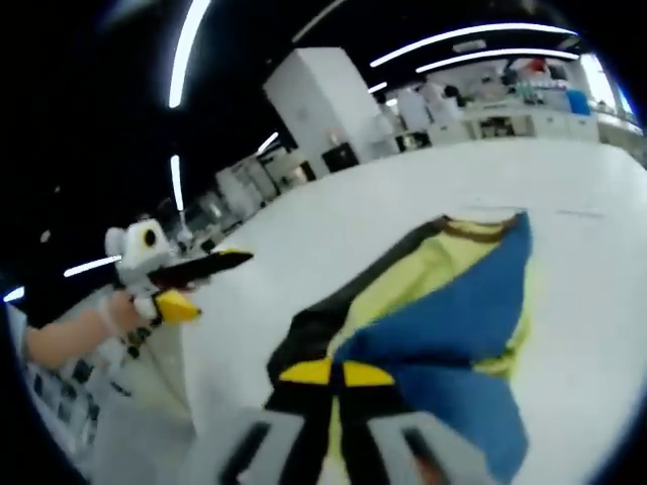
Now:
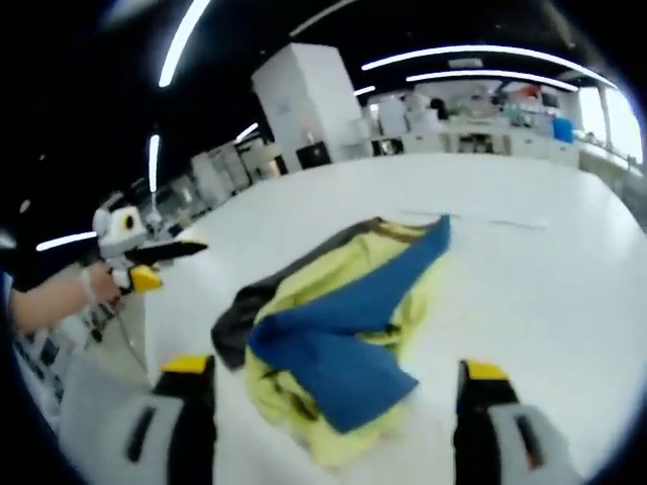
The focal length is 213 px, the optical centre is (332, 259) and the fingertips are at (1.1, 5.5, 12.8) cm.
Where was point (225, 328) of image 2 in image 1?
[285, 363]
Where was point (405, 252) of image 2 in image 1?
[492, 254]
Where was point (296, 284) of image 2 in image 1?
[371, 304]
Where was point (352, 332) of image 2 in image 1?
[466, 362]
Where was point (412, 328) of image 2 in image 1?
[523, 348]
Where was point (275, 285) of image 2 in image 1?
[343, 307]
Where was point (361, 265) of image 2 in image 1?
[442, 275]
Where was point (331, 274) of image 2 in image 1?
[409, 290]
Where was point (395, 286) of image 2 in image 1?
[501, 300]
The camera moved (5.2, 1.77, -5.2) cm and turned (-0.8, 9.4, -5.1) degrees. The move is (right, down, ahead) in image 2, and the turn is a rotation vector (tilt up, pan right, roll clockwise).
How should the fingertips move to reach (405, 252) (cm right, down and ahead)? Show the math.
Same point in image 1: (492, 254)
Lens distortion: too large to triangulate
Depth by eye ≈ 26.0 cm
Right of the camera ≈ 9.4 cm
Down from the camera ≈ -1.0 cm
From the fingertips = (right, down, depth) − fingertips = (9.4, -1.0, 26.0) − (1.1, 5.5, 12.8) = (8.3, -6.5, 13.2) cm
Between the fingers? no
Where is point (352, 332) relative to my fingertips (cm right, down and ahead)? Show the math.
Same point in image 1: (466, 362)
Lens distortion: too large to triangulate
Depth by eye ≈ 18.1 cm
Right of the camera ≈ 1.8 cm
Down from the camera ≈ 6.5 cm
From the fingertips = (right, down, depth) − fingertips = (1.8, 6.5, 18.1) − (1.1, 5.5, 12.8) = (0.7, 1.0, 5.3) cm
Between the fingers? no
